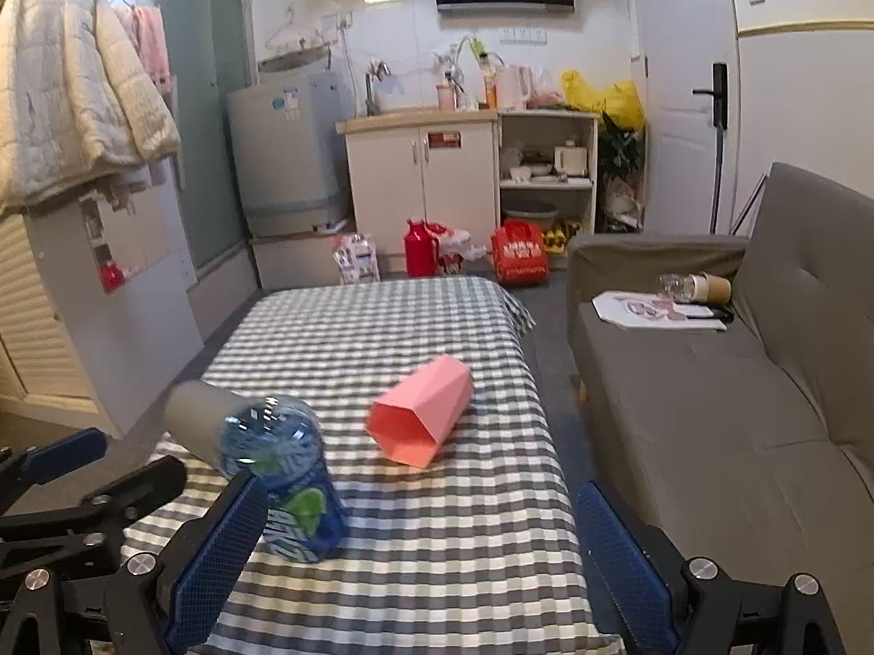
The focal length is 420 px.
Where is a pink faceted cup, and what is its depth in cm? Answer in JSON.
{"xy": [421, 409], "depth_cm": 32.2}
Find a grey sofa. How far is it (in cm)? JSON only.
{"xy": [764, 396], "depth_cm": 65.2}
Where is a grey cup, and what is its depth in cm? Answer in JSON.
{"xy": [194, 413], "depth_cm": 32.8}
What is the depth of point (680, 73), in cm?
120.8
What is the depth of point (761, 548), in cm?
40.3
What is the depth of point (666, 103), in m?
1.421
